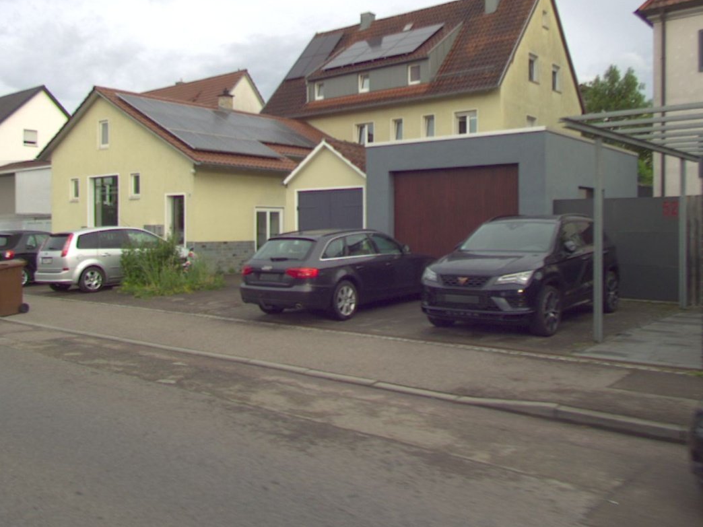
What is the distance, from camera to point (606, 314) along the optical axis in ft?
34.8

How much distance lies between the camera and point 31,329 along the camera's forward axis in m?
11.2

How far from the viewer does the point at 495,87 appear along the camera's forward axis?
26.0 metres

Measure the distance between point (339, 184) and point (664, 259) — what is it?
7.90 m

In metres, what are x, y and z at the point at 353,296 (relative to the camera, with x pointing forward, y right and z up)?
(11.08, 0.03, -0.52)

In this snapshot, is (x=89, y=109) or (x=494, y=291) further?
(x=89, y=109)

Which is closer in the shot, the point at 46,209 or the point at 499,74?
the point at 499,74

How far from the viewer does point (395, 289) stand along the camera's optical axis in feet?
39.4

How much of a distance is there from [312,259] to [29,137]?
4665 cm

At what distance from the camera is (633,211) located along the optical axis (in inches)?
495

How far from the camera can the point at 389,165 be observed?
50.8 ft

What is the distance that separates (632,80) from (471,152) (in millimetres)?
34029

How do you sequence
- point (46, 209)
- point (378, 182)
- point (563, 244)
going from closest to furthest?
point (563, 244), point (378, 182), point (46, 209)

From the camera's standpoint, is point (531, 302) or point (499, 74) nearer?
point (531, 302)

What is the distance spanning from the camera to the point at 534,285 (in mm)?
8688

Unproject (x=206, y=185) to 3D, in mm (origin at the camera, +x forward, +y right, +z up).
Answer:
(21281, -4632, 2424)

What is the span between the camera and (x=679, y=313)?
34.2 ft

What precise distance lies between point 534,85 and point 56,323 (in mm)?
22808

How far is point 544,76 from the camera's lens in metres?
29.3

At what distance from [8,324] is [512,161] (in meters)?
10.1

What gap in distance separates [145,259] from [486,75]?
16.1m

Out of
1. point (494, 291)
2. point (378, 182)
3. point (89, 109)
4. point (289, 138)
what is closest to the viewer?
point (494, 291)

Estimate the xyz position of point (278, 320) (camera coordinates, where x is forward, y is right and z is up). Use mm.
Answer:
(10866, -1174, -877)
